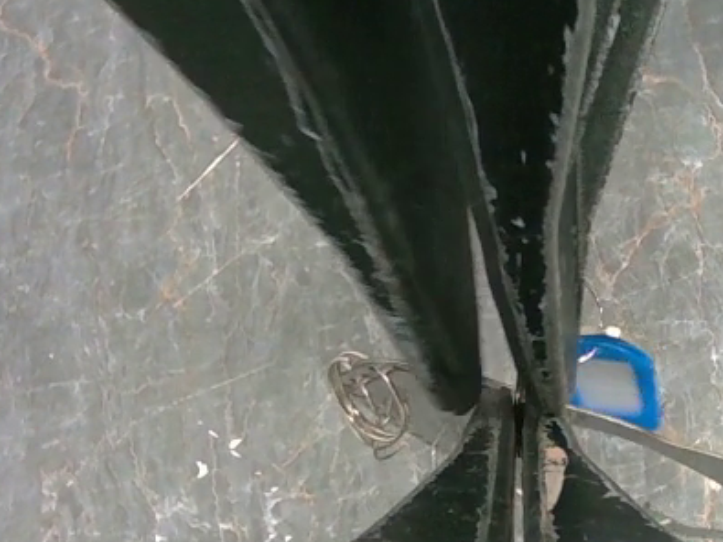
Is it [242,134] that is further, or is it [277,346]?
[277,346]

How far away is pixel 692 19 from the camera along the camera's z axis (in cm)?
53.0

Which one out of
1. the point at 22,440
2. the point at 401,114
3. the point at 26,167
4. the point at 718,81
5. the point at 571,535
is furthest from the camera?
the point at 26,167

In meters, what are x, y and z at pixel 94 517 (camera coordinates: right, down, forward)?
(-0.160, 0.152, 0.522)

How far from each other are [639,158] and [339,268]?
0.692 ft

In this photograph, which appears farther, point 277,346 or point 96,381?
point 96,381

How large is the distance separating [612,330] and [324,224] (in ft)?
1.259

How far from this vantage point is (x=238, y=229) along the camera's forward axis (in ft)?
1.925

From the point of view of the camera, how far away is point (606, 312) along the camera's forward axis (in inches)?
17.96

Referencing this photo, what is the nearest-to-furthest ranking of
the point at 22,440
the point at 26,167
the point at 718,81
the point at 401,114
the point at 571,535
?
the point at 571,535
the point at 401,114
the point at 718,81
the point at 22,440
the point at 26,167

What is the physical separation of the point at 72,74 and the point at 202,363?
31.9cm

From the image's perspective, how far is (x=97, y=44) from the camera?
0.737m

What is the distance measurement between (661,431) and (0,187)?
21.41 inches

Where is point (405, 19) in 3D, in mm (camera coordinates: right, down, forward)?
(6, -32, 102)

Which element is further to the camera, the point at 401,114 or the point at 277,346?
the point at 277,346

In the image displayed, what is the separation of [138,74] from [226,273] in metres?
0.224

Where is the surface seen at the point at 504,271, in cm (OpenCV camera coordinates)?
(1.8, 0.0, 9.8)

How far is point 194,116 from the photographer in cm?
65.4

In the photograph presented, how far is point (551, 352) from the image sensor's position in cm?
10.7

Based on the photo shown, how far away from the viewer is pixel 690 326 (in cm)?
43.2

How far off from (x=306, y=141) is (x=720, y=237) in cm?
42.3

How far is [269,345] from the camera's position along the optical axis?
0.534m

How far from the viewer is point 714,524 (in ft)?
1.245
